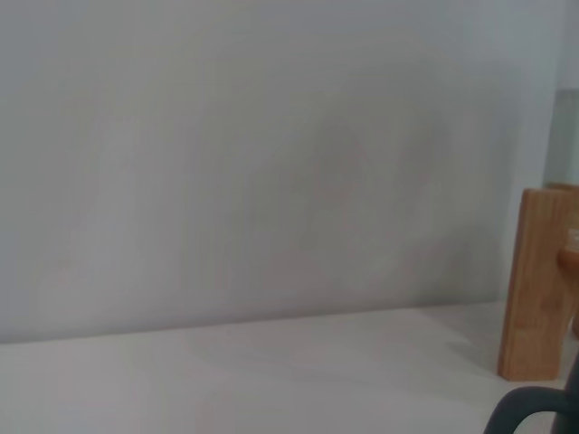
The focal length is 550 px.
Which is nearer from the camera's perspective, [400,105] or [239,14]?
[239,14]

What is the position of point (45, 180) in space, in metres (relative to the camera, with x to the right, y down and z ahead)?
(-0.173, -0.029, 0.405)

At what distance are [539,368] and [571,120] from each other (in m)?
0.185

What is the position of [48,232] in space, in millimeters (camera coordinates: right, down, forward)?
(-174, 10, 413)

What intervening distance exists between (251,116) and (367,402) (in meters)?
0.245

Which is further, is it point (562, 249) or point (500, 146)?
point (500, 146)

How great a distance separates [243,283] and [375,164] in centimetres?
17.0

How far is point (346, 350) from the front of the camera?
1.451 feet

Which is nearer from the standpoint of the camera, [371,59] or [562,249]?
[562,249]

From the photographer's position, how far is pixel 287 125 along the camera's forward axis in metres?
0.480

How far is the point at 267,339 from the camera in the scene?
450 mm

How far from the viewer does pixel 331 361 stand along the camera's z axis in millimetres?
420

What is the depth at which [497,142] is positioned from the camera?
593 mm

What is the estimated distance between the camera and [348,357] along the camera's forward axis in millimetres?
428

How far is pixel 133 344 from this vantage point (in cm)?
42.1

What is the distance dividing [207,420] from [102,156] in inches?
8.35

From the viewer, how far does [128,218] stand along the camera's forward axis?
0.436 metres

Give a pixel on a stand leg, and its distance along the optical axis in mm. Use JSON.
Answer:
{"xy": [539, 284], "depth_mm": 397}
